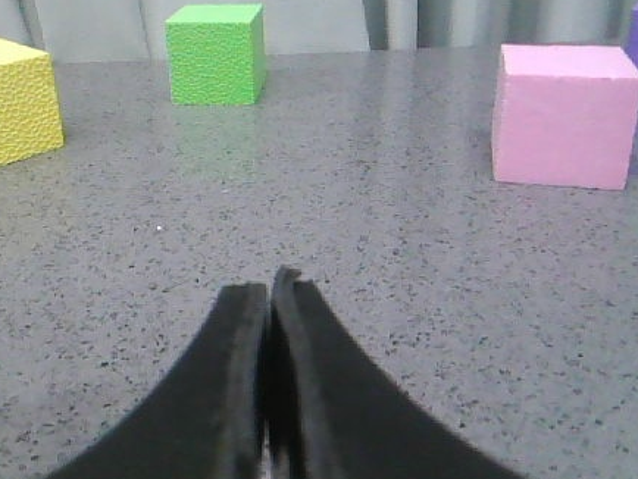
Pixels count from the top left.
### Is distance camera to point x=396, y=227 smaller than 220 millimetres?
no

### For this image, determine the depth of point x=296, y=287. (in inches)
about 4.6 inches

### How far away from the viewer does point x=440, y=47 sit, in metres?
about 0.633 metres

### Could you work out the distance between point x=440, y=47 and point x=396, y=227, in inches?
about 13.4 inches

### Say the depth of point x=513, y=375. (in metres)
about 0.253 metres

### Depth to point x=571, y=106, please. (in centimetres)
about 36.0 centimetres

